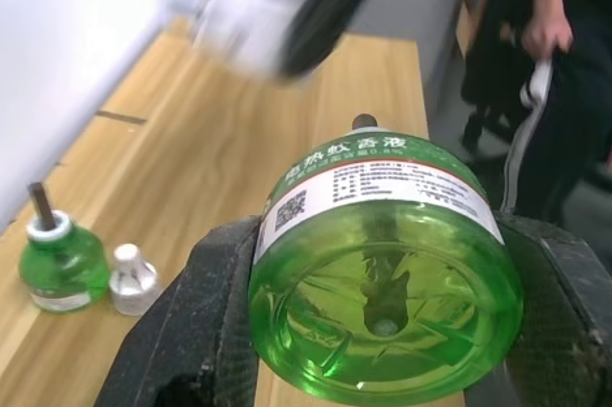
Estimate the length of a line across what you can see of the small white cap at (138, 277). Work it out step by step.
Physical size ≈ 2.7 cm
Opposite edges: (108, 286), (157, 273)
Size in pixels = sqrt((157 - 108)^2 + (286 - 273)^2) = 51 px
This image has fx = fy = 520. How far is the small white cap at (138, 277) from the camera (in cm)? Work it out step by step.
Depth = focal length * physical size / size in pixels = 520 * 2.7 / 51 = 27.5 cm
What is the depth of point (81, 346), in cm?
27.7
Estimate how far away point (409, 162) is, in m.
0.08
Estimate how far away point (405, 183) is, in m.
0.07
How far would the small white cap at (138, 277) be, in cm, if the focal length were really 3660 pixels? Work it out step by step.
Depth = focal length * physical size / size in pixels = 3660 * 2.7 / 51 = 193.8 cm
